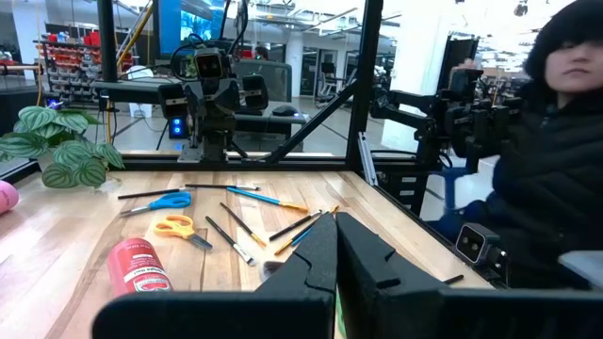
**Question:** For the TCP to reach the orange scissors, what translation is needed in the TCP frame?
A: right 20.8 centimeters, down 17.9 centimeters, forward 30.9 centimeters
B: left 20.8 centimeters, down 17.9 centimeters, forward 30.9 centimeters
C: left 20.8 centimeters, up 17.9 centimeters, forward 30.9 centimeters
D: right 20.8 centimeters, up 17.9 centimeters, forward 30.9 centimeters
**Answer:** B

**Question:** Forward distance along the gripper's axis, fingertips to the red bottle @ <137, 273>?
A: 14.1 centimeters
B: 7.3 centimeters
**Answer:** A

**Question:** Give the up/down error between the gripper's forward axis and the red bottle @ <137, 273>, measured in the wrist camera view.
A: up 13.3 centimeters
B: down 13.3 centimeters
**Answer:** B

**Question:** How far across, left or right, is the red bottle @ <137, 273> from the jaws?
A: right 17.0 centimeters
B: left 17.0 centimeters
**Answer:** B

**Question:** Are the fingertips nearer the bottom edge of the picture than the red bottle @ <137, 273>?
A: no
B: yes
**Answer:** A

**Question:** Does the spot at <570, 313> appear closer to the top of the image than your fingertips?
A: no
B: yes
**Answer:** A

